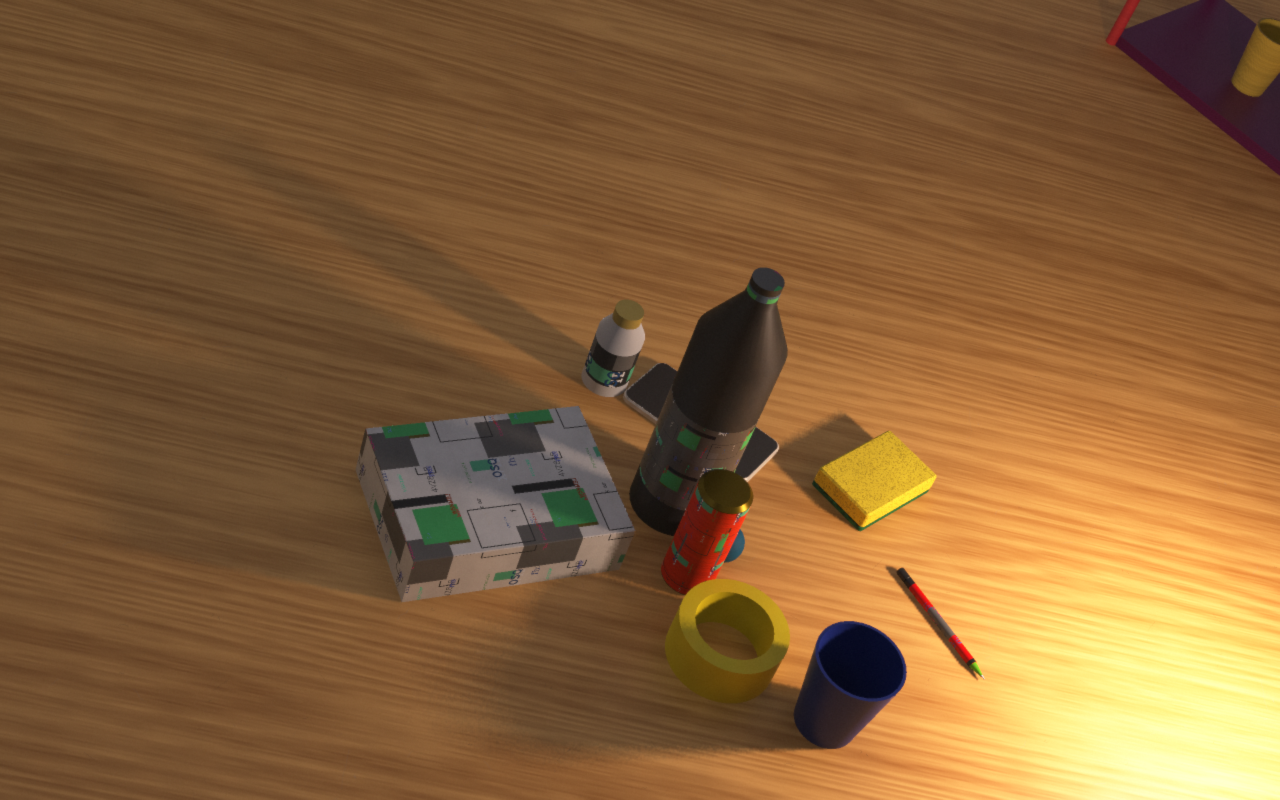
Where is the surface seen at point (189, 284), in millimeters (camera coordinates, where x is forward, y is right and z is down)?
(1866, -456, -117)

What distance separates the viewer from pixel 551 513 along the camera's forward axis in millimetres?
1705

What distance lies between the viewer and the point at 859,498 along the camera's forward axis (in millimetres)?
1874

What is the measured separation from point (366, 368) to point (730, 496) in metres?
0.415

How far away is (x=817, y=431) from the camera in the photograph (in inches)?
77.32

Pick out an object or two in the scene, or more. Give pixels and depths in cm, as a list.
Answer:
- bottle (615, 350): 186.7 cm
- box (492, 502): 169.5 cm

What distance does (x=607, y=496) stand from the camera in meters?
1.738

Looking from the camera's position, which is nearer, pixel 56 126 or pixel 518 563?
pixel 518 563

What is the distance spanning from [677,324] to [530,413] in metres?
0.294

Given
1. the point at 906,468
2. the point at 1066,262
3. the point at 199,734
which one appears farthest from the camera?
the point at 1066,262

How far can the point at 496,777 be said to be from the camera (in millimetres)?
1570

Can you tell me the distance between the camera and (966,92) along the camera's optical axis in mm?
2491

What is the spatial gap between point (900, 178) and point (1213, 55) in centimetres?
68.2

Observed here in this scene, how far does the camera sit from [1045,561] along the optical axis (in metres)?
1.922

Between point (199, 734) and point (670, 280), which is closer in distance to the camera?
point (199, 734)

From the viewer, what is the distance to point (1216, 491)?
81.50 inches

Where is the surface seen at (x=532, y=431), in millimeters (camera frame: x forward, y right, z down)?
(1769, -103, 30)

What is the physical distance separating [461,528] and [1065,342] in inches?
33.89
